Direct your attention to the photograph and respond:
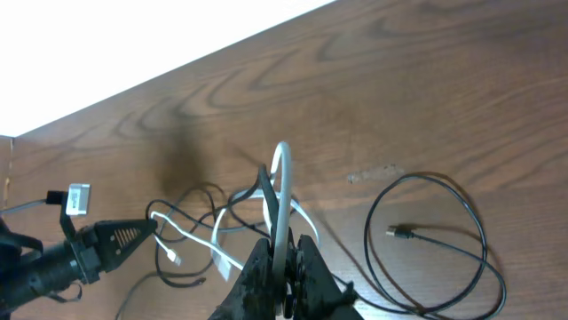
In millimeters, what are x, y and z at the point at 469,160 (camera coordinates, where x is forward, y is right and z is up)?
(377, 247, -2)

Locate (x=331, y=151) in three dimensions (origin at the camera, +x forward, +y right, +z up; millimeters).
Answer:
(461, 80, 11)

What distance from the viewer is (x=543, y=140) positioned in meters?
0.346

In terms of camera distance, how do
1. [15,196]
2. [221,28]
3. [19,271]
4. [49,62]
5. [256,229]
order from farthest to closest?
[15,196], [49,62], [221,28], [256,229], [19,271]

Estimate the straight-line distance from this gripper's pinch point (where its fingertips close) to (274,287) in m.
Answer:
0.015

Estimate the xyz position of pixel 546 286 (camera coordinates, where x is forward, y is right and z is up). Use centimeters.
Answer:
(32.6, 30.2, -14.6)

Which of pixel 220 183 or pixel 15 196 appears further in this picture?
pixel 15 196

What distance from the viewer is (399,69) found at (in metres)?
0.432

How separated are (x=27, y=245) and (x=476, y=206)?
573 mm

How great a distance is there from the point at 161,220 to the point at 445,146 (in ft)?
1.760

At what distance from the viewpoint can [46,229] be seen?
2.550ft

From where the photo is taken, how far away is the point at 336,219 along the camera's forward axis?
44.1 cm

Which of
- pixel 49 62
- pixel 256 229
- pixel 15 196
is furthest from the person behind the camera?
pixel 15 196

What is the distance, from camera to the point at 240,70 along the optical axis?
1.856 ft

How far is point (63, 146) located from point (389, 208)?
866 millimetres

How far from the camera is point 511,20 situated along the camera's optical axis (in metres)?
0.378

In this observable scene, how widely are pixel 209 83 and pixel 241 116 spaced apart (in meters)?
0.116

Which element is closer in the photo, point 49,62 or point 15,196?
point 49,62

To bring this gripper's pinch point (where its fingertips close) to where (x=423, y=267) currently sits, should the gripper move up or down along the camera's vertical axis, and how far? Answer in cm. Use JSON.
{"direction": "down", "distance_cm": 11.0}

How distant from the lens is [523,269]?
0.337 meters

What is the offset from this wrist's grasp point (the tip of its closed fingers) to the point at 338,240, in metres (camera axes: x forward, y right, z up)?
(0.341, 0.087, -0.089)

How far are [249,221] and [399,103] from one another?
1.020 ft

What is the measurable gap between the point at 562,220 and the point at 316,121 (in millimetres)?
333

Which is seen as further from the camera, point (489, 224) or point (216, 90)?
point (216, 90)

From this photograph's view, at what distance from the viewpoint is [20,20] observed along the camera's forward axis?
464 millimetres

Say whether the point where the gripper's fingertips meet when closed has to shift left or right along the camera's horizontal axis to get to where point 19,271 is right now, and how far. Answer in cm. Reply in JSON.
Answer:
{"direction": "left", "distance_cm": 32.1}

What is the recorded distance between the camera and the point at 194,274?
541mm
